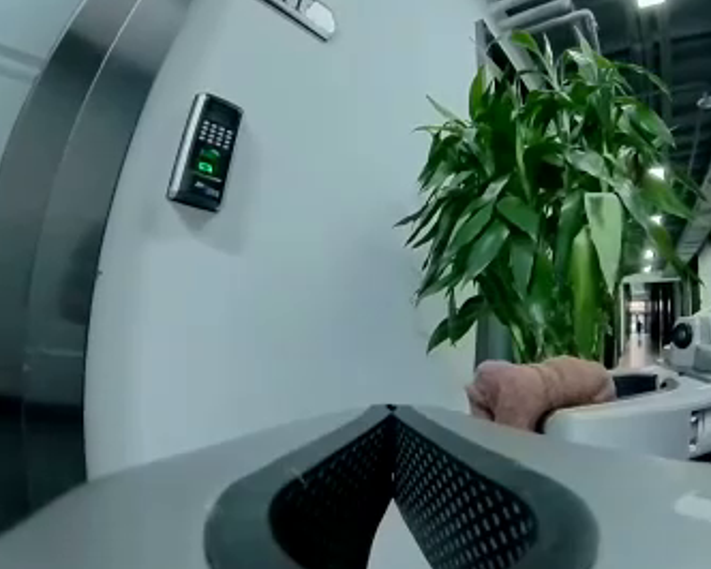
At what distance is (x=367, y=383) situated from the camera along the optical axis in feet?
2.386

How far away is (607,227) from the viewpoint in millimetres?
356

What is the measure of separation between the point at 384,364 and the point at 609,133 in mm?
709

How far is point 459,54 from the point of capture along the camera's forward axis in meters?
1.151

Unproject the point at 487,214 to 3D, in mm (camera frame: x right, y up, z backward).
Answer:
(227, 119, -519)

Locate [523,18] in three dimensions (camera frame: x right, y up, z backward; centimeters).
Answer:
(108.8, 177.7, -155.5)

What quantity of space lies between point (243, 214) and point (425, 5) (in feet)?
3.851

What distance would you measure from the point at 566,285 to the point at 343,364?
1.508ft

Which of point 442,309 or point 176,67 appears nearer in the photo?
point 176,67

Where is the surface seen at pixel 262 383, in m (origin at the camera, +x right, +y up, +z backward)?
(-0.165, -0.176, -0.560)

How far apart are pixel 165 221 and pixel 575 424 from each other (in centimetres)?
53.8

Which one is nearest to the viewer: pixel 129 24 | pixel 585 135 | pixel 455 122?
pixel 129 24

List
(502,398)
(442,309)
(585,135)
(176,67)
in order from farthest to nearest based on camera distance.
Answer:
(442,309) → (585,135) → (176,67) → (502,398)

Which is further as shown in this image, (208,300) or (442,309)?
(442,309)

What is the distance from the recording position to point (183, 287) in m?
0.478

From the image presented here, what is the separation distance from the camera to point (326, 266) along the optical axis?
0.664m

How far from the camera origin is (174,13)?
0.399m

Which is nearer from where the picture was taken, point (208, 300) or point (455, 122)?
point (208, 300)

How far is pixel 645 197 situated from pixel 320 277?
64.7 cm

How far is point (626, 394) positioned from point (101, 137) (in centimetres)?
62.3

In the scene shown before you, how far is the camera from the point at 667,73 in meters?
1.919

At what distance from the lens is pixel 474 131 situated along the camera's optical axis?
53.4 centimetres

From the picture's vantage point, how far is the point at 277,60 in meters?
0.580
